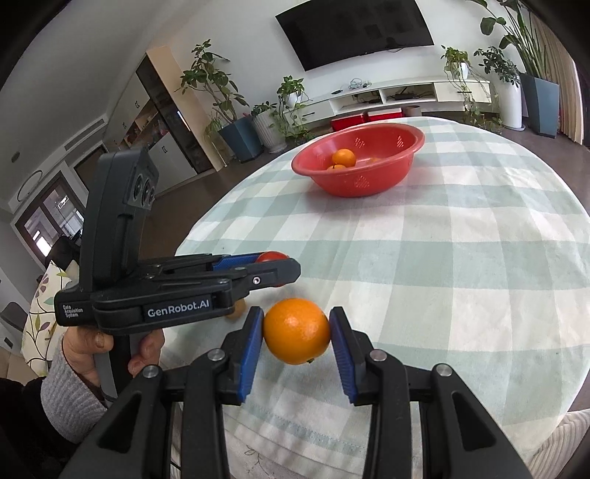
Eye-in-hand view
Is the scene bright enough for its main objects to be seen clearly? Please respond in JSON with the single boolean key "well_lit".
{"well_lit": true}
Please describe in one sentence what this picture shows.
A hand holds a black gripping device whose jaws are positioned around an orange fruit on a checked tablecloth, with a red bowl, a wall-mounted television and houseplants beyond.
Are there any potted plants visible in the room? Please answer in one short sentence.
Yes, there are potted plants in the room.
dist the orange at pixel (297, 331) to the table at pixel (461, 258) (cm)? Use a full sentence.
Measured point to point, the orange at pixel (297, 331) and the table at pixel (461, 258) are 15.3 cm apart.
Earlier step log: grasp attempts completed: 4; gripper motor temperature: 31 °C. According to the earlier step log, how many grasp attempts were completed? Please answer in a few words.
4 grasp attempts
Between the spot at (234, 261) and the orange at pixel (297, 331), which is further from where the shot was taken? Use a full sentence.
For the orange at pixel (297, 331) versus the spot at (234, 261), the deeper object is the spot at (234, 261).
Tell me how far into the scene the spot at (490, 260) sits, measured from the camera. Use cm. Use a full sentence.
Relative to the camera, the spot at (490, 260) sits at a depth of 14.0 cm.
